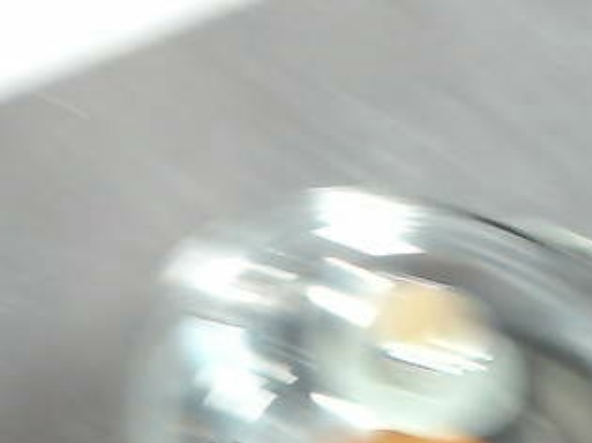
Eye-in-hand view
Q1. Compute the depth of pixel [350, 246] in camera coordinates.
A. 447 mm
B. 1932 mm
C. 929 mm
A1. A

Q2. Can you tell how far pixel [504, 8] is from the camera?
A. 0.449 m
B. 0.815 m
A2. B

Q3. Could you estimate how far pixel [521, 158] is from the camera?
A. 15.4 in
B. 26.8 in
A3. B

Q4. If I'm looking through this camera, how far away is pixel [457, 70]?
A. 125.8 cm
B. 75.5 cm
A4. B

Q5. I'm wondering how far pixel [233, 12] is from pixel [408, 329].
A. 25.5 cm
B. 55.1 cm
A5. B

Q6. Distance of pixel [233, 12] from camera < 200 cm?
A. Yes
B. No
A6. A

